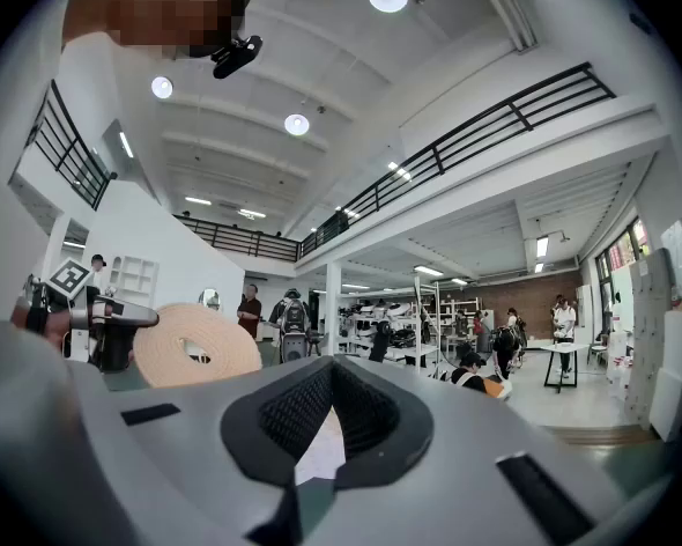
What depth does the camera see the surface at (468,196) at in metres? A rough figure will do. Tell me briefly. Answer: Roughly 1.6 m.
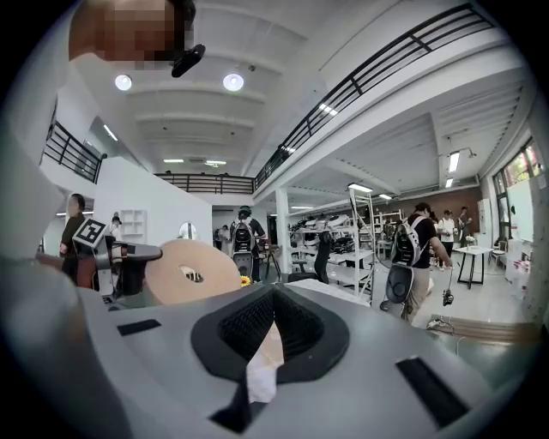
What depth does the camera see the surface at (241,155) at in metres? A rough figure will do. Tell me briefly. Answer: Roughly 7.5 m.
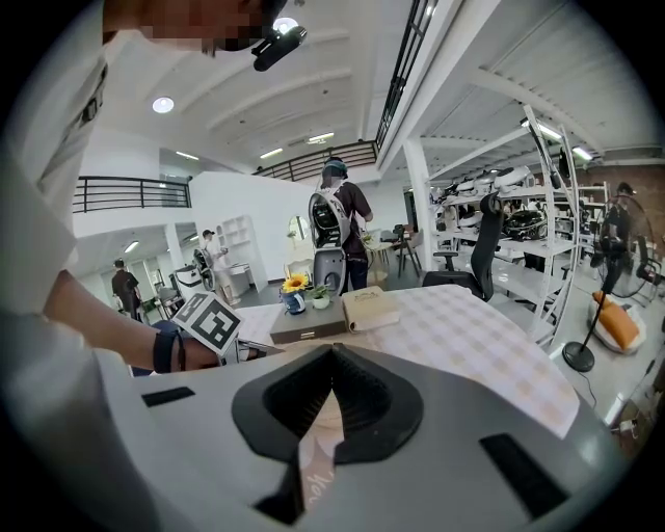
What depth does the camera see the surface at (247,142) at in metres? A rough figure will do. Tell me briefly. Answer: Roughly 5.4 m.
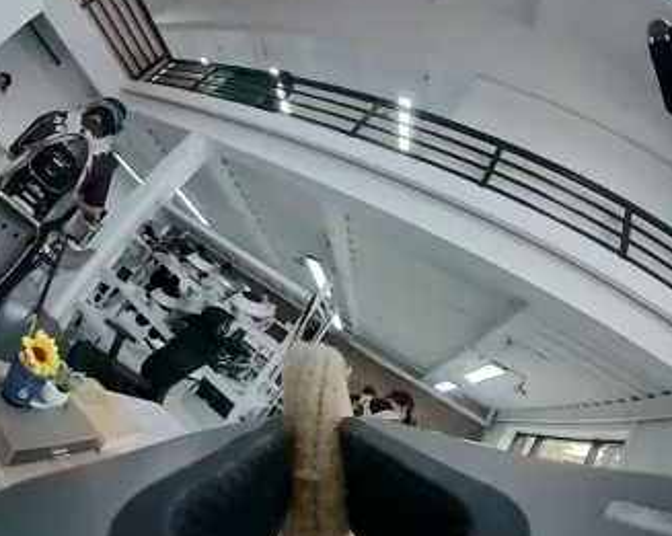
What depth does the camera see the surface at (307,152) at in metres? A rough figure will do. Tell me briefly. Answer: Roughly 2.5 m.
